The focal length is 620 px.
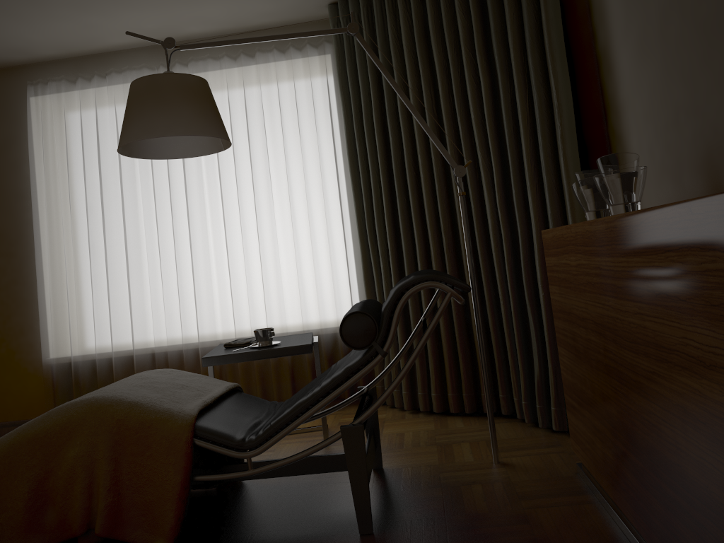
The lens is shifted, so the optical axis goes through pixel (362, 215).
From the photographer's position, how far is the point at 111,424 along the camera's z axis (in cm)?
208

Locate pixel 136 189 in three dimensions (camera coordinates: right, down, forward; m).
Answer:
(-1.47, -0.17, 4.05)

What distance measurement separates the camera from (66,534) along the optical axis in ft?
6.75

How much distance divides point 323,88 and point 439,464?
2.41 metres

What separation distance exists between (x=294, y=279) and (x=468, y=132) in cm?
148

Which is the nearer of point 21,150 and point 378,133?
point 378,133

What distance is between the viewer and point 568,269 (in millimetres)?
2003

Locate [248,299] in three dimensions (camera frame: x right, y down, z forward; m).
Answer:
(-0.71, 0.53, 3.92)

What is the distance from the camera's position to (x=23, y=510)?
2.07 metres

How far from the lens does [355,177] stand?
3.81 m

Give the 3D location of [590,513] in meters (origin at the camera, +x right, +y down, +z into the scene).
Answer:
(0.71, 0.93, 1.94)

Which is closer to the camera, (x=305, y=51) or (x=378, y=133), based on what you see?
(x=378, y=133)

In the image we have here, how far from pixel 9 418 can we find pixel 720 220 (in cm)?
445

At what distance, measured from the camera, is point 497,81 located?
10.1ft

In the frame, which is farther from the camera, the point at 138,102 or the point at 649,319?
the point at 138,102

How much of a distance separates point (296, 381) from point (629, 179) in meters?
2.66

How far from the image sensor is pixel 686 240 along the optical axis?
3.66 feet

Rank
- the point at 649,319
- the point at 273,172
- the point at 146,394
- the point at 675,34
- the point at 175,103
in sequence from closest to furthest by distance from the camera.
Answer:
1. the point at 649,319
2. the point at 675,34
3. the point at 146,394
4. the point at 175,103
5. the point at 273,172

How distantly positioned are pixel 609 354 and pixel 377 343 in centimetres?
72

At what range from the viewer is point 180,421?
208cm

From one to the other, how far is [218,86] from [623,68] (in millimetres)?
2526

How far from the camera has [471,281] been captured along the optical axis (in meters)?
2.55

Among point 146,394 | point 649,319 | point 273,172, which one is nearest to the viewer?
point 649,319
